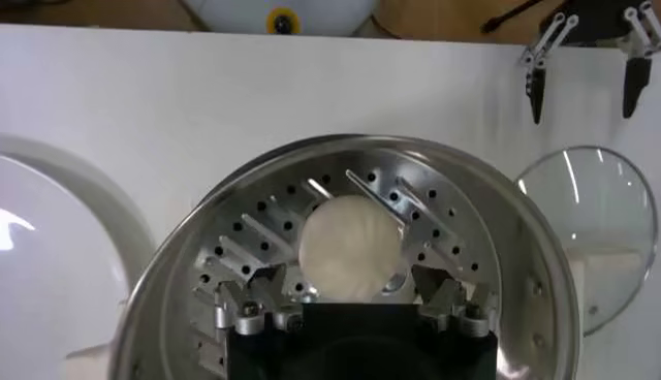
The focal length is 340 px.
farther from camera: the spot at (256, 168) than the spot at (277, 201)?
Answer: No
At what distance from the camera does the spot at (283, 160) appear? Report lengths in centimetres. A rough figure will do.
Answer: 19
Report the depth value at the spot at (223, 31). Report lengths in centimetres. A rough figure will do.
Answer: 83
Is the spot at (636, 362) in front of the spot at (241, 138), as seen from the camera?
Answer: No
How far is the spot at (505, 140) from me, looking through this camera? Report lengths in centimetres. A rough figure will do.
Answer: 45
